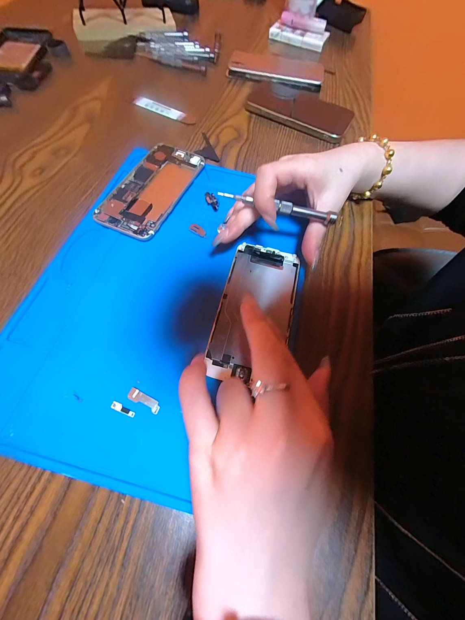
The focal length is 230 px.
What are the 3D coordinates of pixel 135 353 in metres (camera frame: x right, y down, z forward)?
(-0.078, 0.035, 0.188)

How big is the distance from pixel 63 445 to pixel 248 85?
1.683 ft

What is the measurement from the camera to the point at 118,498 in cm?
15.0

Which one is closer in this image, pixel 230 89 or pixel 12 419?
pixel 12 419

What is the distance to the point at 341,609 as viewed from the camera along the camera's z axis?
0.445ft

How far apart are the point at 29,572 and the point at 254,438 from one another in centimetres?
16.0

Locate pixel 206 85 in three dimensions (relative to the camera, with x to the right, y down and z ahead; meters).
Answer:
(-0.040, -0.352, 0.366)

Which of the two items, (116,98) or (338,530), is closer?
(338,530)

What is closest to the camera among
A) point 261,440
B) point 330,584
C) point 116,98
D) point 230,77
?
point 261,440

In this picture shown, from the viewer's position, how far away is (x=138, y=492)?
5.89 inches

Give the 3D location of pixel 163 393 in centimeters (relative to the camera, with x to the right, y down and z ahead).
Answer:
(-5.2, 6.3, 17.6)

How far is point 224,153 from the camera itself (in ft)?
0.988

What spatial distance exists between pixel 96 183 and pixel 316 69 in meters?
0.418

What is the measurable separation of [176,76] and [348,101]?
10.96 inches

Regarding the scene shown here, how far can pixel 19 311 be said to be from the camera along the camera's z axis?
7.73 inches

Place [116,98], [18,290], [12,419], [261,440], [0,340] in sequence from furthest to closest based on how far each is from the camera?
[116,98], [18,290], [0,340], [12,419], [261,440]

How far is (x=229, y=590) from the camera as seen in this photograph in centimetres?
9.6

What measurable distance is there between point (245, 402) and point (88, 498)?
12.5cm

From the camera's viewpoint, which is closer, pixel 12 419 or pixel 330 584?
pixel 330 584

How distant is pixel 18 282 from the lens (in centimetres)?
21.0

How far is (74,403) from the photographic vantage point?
16.9cm

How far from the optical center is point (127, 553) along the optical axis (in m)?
0.140

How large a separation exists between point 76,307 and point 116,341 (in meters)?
0.048
